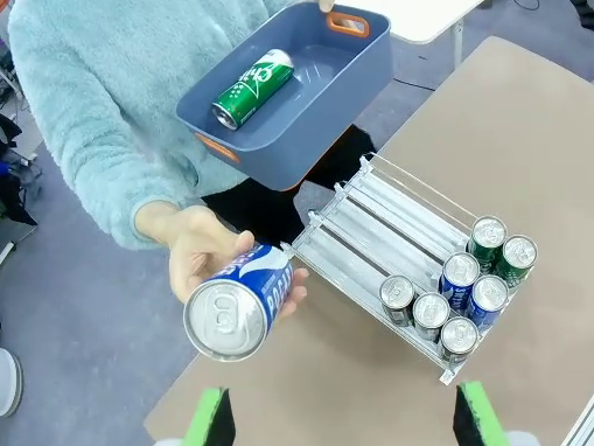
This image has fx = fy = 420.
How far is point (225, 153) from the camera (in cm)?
52.7
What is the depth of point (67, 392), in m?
1.69
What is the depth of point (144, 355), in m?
1.71
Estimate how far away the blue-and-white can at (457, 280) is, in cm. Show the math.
Physical size ≈ 4.4 cm
Edges: (442, 274), (471, 286)
Size in pixels = √((471 - 442)² + (286 - 274)²) = 31 px
Depth = focal length × physical size / size in pixels = 420 × 4.4 / 31 = 59.6 cm
